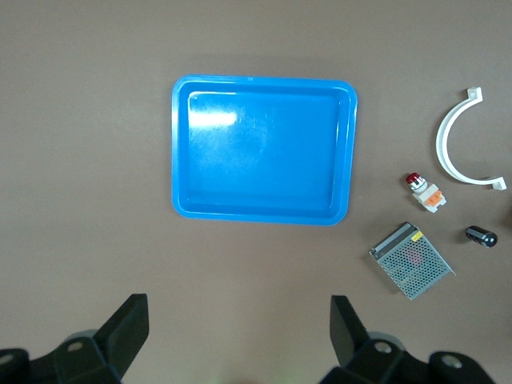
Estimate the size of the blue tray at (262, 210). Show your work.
Real size ≈ 33.6 cm
Edge pixels: (171, 145), (353, 154)
Apparent size = √((353 − 171)² + (154 − 145)²) = 182 px
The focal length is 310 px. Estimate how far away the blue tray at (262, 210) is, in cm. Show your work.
Depth = focal length × real size ÷ apparent size = 310 × 33.6 ÷ 182 = 57.2 cm
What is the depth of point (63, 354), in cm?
10.0
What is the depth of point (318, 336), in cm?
66.5
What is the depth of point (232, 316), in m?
0.663
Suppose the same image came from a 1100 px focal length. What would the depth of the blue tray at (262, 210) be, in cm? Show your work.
Depth = focal length × real size ÷ apparent size = 1100 × 33.6 ÷ 182 = 203.1 cm
